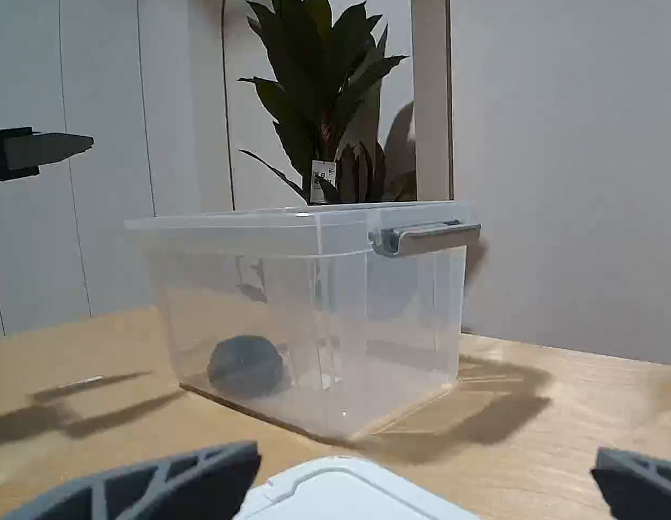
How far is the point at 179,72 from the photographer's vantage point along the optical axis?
259.4cm

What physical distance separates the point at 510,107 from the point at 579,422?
56.84 inches

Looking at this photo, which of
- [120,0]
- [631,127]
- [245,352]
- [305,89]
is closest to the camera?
[245,352]

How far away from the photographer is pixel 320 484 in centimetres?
29.3

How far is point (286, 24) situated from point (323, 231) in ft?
4.36

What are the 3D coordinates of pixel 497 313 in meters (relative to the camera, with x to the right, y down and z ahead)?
(0.540, 0.176, 1.719)

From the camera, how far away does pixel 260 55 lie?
2.45 metres

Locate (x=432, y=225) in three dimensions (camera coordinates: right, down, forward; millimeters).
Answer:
(68, -26, 376)

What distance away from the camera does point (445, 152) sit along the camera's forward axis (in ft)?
5.79

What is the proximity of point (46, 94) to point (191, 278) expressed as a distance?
251.3 cm

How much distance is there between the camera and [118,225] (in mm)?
2793

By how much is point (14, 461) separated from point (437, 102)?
5.255ft

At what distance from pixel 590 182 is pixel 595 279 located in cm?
28.9

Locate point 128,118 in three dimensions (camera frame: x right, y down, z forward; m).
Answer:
(-1.071, -0.727, 2.793)

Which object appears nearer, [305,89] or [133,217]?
[305,89]

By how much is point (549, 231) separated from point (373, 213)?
53.56 inches

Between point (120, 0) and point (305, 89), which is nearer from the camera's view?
point (305, 89)

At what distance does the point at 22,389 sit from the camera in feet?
1.79

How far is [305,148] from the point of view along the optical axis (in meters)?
1.63

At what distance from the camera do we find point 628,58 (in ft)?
4.33

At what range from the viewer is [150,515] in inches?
3.05

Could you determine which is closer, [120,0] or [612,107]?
[612,107]

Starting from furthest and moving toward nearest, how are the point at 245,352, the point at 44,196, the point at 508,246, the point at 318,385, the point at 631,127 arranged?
1. the point at 44,196
2. the point at 508,246
3. the point at 631,127
4. the point at 245,352
5. the point at 318,385
